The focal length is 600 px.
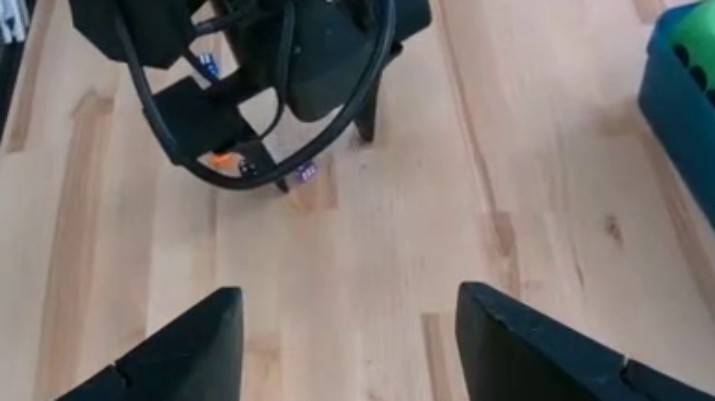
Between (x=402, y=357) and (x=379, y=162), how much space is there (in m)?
0.141

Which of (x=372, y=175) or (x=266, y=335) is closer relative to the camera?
(x=266, y=335)

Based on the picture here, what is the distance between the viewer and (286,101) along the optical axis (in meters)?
0.324

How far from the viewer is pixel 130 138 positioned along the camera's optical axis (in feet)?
1.527

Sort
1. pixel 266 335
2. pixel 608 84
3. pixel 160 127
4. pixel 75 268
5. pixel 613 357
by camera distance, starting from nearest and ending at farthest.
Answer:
pixel 613 357
pixel 160 127
pixel 266 335
pixel 75 268
pixel 608 84

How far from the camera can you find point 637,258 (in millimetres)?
383

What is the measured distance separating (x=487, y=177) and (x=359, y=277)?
4.44 inches

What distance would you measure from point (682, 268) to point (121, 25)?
1.128 feet

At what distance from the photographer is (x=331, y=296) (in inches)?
15.21

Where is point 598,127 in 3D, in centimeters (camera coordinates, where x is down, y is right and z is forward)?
(-5.1, 16.6, 43.4)

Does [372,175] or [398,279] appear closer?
[398,279]

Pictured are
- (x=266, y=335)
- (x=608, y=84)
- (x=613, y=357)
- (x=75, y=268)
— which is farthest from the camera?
(x=608, y=84)

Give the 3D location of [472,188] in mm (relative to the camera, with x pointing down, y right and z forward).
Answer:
(-8, 77, 418)

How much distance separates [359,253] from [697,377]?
8.05 inches

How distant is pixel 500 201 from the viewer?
41.1 centimetres

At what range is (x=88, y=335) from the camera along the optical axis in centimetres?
38.5

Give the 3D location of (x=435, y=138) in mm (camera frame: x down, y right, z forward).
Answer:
(-44, 55, 441)

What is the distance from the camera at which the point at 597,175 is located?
1.362 feet

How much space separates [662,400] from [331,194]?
36.2 centimetres

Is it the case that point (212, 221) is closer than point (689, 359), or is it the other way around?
point (689, 359)

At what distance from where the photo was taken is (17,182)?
0.454 meters

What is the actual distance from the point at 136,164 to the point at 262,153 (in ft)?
0.409

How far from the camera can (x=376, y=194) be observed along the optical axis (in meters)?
0.421
